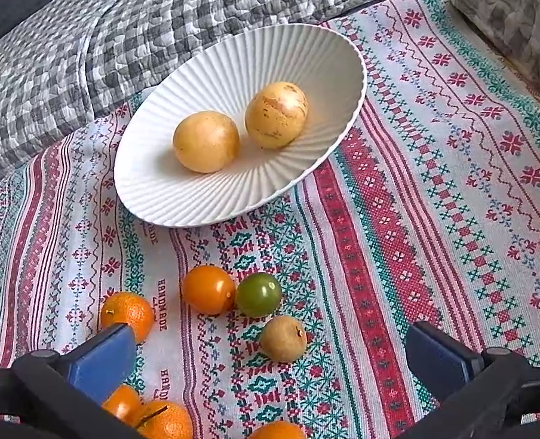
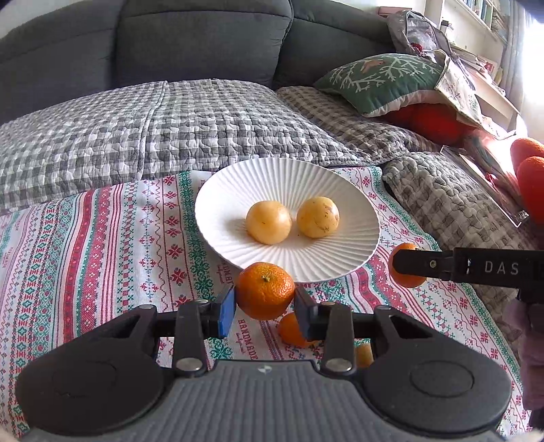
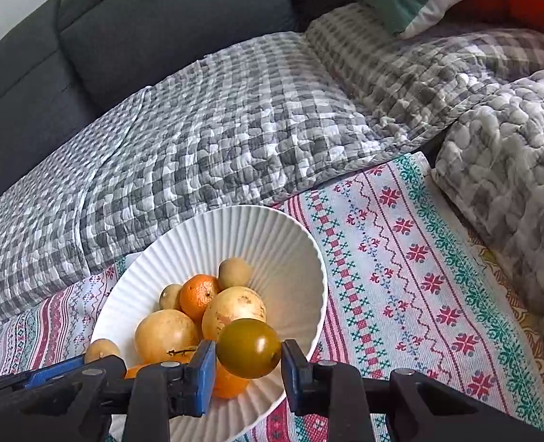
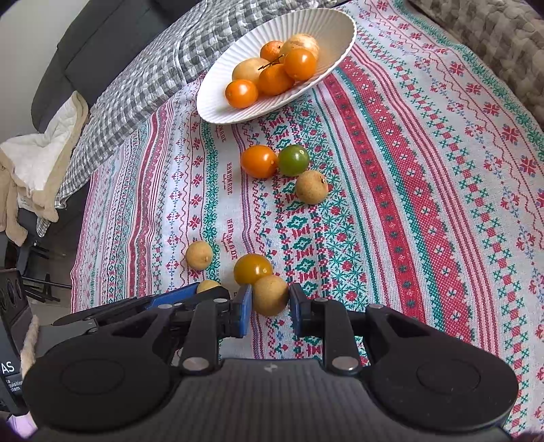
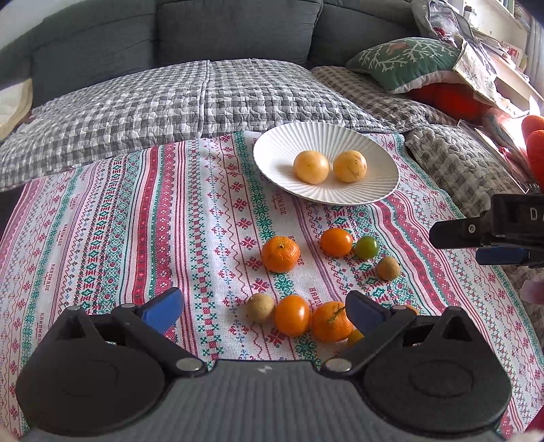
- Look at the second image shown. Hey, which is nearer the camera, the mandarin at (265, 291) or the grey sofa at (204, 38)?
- the mandarin
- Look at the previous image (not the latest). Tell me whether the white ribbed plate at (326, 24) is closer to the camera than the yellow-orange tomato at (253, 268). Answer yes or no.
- no
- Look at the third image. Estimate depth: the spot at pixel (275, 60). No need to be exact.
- 21 inches
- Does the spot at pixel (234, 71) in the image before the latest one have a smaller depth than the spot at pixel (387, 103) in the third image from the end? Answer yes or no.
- yes
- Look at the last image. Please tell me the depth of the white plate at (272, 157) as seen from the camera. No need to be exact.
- 14 inches
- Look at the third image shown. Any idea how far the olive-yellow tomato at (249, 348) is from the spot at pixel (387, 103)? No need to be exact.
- 11 inches
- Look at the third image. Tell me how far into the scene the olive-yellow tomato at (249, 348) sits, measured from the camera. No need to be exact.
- 5 inches
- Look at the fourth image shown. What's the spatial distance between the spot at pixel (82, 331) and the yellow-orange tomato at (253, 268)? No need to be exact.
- 6 inches
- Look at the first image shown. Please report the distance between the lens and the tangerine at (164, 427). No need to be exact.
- 9 inches
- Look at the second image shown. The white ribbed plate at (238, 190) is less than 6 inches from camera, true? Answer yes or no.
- no
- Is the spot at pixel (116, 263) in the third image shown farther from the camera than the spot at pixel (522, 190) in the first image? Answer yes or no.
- yes
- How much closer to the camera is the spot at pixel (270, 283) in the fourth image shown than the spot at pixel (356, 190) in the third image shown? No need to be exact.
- 6 inches
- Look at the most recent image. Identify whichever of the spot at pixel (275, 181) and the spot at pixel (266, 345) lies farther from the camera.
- the spot at pixel (275, 181)
